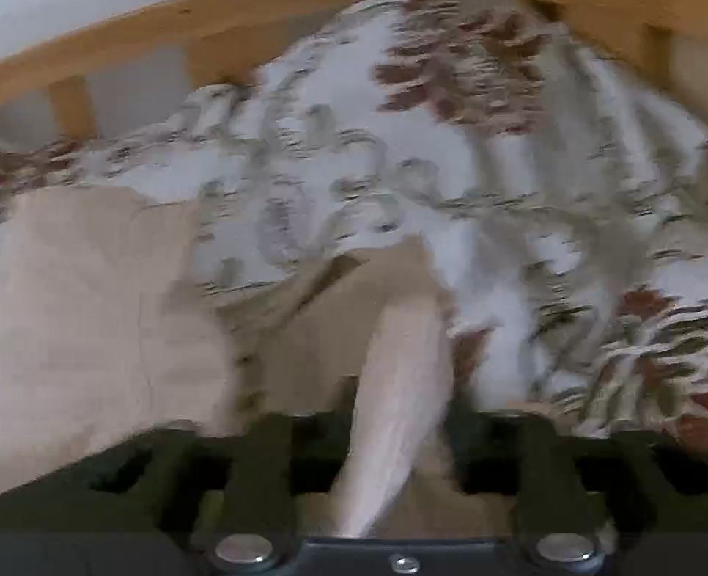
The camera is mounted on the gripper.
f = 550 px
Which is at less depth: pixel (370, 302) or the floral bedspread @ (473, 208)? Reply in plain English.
Pixel (370, 302) is in front.
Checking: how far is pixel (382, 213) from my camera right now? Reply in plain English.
359mm.
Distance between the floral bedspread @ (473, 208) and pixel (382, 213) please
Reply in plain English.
roughly 59mm
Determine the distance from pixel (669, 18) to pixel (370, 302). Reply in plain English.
roughly 279mm
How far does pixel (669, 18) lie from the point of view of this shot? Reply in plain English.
The camera is 294mm from pixel (669, 18).
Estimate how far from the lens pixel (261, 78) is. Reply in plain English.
It's about 529mm away.
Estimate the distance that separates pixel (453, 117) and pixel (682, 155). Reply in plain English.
Around 175mm.
